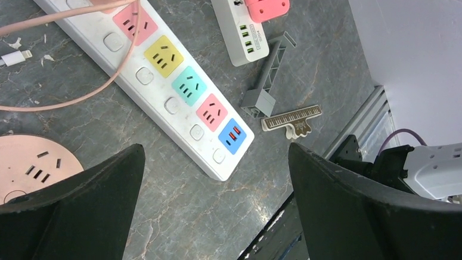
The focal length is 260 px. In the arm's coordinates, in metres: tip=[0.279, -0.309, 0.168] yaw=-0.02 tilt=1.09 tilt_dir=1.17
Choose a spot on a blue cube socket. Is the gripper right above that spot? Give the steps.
Blue cube socket: at (232, 135)
Spot straight below the gripper: (132, 146)
Gap right in the picture ≈ 0.116 m
Gap up in the picture ≈ 0.011 m
Picture right, in the arm's axes = (cos(yaw), sin(yaw)) = (cos(-0.02), sin(-0.02)) = (1.000, -0.020)
Picture up, in the arm's axes = (-sin(yaw), cos(yaw)) = (0.020, 1.000)
Move = gap right × picture right + gap up × picture up = 0.116 × (1.000, -0.020) + 0.011 × (0.020, 1.000) = (0.116, 0.009) m
Target = tip + move = (0.279, -0.309) + (0.116, 0.009) = (0.395, -0.300) m
Distance to move = √(0.116² + 0.009²) = 0.116 m
Lined up (within 0.02 m)? 0.116 ≥ 0.02, so no
